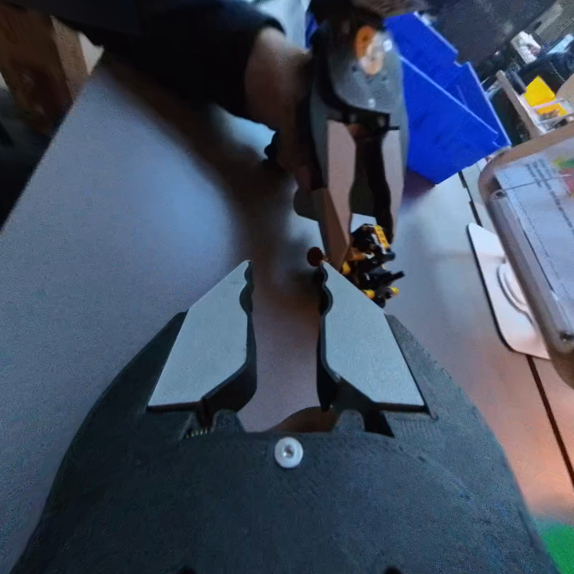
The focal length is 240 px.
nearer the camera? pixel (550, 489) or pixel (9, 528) pixel (9, 528)
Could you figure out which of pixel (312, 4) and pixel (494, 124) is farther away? pixel (494, 124)
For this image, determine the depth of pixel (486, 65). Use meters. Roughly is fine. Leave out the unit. 3.41
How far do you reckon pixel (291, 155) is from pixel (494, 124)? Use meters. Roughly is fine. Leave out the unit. 0.39
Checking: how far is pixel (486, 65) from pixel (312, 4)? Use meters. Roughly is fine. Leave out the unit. 5.21
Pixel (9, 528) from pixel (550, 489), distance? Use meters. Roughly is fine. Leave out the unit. 0.48
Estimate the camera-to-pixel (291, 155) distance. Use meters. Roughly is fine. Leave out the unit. 0.19
